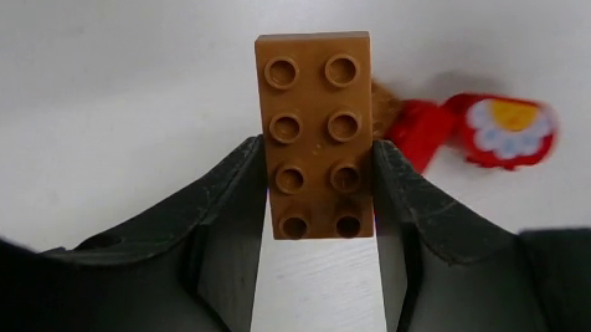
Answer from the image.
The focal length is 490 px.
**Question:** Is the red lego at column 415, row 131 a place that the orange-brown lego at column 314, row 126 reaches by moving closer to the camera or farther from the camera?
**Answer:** farther

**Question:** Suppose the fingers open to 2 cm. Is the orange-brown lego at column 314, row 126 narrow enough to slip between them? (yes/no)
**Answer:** no

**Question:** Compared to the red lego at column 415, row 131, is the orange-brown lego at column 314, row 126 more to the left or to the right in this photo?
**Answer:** left

